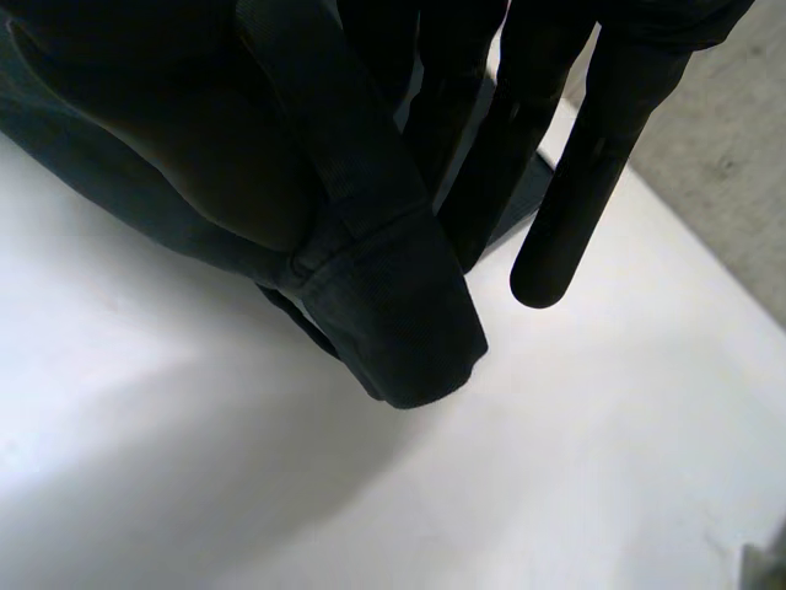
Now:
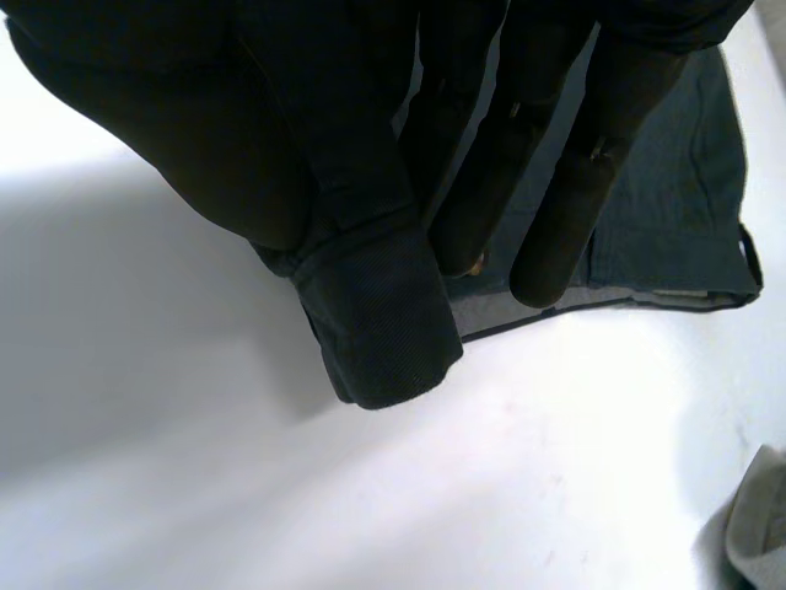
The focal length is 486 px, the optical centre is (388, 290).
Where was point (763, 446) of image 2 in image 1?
[745, 545]
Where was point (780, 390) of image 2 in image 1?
[739, 465]
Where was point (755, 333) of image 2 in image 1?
[686, 411]
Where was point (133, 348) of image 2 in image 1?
out of view
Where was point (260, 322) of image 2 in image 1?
out of view
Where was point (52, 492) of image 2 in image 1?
out of view
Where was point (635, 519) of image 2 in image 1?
out of view
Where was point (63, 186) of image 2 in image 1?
out of view
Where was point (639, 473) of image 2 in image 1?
out of view
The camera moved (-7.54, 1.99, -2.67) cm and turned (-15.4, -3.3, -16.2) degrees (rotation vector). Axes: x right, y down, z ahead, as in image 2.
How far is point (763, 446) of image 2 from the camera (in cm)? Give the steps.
In image 1: (745, 545)
Lens distortion: small
Without the rotation = (745, 545) rotated by (15.4, 3.3, 16.2) degrees = (681, 486)
Disparity in x = 681 − 763 = -82 px
Pixels from centre = 681 − 388 = 293 px
Depth = (focal length × move right − pixels from centre × move ahead) / disparity = (486 × (-7.54) − 293 × (-2.67)) / (-82) = (-3664.44 − (-782.31)) / (-82) = -2882.13 / (-82) = 35.1 cm
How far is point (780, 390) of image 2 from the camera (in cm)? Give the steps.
In image 1: (739, 465)
Lens distortion: small
Without the rotation = (739, 465) rotated by (15.4, 3.3, 16.2) degrees = (708, 422)
Disparity in x = 708 − 780 = -72 px
Pixels from centre = 708 − 388 = 320 px
Depth = (focal length × move right − pixels from centre × move ahead) / disparity = (486 × (-7.54) − 320 × (-2.67)) / (-72) = (-3664.44 − (-854.4)) / (-72) = -2810.04 / (-72) = 39.0 cm
